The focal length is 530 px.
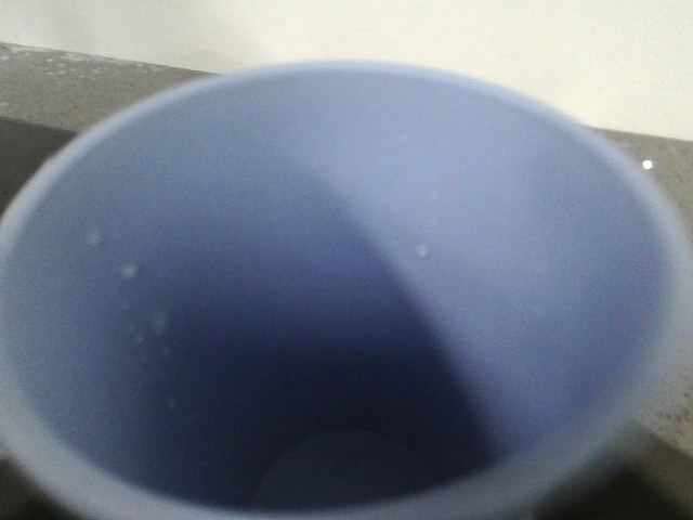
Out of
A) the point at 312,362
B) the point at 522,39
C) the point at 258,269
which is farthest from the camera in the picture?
the point at 522,39

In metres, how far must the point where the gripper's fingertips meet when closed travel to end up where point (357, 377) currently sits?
0.022

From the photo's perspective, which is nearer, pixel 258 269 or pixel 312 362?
pixel 258 269

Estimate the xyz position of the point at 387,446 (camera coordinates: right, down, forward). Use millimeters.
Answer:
(13, 57, 153)

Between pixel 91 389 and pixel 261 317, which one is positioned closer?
pixel 91 389

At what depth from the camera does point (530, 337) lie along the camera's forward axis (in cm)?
9.8

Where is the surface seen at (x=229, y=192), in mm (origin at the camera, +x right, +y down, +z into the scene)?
(-22, -10, 101)

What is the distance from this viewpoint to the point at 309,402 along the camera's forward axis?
0.142 m

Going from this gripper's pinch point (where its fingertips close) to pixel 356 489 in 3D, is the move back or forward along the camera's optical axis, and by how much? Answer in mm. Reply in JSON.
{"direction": "forward", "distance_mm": 30}

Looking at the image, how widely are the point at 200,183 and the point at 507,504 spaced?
0.071 m

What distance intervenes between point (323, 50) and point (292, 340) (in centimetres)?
25.1

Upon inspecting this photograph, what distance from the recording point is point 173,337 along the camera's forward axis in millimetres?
100

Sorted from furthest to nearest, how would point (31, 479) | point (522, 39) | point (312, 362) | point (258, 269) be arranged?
point (522, 39), point (312, 362), point (258, 269), point (31, 479)

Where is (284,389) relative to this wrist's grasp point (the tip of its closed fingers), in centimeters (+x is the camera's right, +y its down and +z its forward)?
(-1.8, 0.3, 1.7)

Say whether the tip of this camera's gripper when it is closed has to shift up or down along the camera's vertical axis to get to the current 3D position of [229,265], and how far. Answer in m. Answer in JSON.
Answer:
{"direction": "up", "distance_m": 0.028}

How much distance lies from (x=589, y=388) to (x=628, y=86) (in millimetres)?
253

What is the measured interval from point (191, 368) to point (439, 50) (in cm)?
25.6

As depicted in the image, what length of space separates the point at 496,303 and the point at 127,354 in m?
0.067

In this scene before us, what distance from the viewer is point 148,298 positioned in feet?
0.305

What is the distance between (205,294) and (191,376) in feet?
0.056

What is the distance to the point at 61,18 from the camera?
0.386 meters

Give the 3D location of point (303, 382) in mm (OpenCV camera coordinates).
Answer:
(-10, 34, 136)

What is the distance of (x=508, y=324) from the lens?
102 millimetres

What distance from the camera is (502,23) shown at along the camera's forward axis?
28.5 cm

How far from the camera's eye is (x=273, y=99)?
9.9 centimetres

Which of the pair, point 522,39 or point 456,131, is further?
point 522,39

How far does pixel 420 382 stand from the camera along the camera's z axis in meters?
0.131
